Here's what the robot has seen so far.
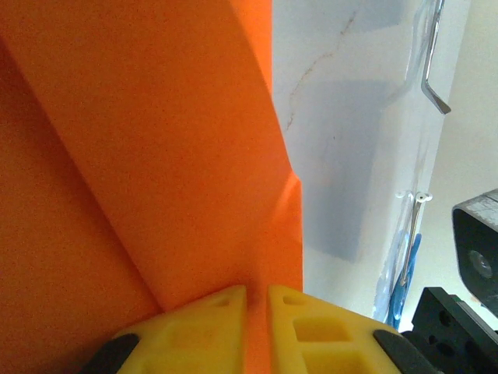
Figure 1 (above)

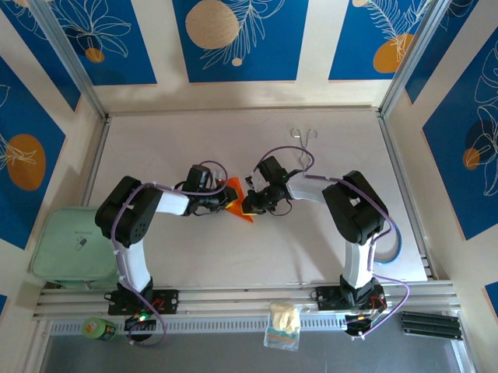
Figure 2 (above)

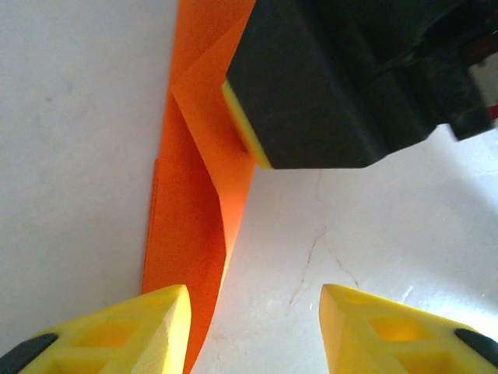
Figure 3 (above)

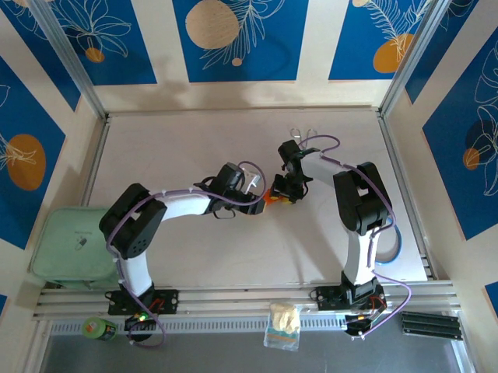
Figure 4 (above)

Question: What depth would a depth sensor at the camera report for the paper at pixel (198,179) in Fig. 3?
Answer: approx. 13.3 centimetres

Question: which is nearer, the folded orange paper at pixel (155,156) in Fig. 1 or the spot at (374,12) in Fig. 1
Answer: the folded orange paper at pixel (155,156) in Fig. 1

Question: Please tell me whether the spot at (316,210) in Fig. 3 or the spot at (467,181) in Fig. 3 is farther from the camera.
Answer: the spot at (467,181) in Fig. 3

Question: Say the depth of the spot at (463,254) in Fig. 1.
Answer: approx. 11.6 centimetres

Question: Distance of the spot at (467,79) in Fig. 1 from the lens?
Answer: approx. 55.5 centimetres

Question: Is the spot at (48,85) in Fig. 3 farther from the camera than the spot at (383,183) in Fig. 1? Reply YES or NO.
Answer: NO

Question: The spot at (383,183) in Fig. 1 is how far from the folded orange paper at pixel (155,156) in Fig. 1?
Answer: approx. 22.8 centimetres

